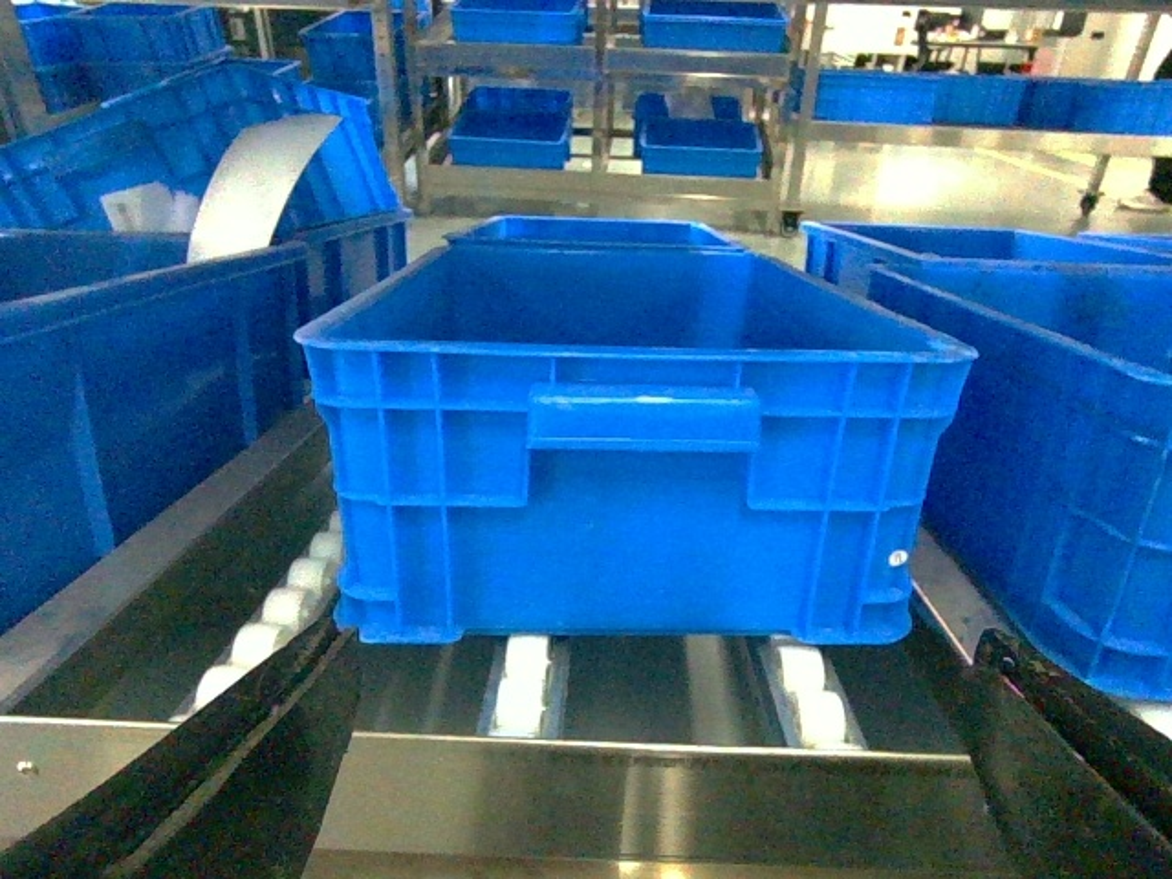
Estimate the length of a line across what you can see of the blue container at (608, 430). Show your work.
Real span: about 29.9 cm
Edges: (328, 430), (945, 430)
Span in the image = 945 - 328 = 617 px
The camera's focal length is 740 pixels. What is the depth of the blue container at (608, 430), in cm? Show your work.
Distance = focal length * real span / span in the image = 740 * 29.9 / 617 = 35.9 cm
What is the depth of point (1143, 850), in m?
0.07
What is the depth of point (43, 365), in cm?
38.3
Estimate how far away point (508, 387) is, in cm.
33.9
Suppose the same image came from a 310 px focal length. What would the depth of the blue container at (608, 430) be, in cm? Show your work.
Distance = focal length * real span / span in the image = 310 * 29.9 / 617 = 15.0 cm
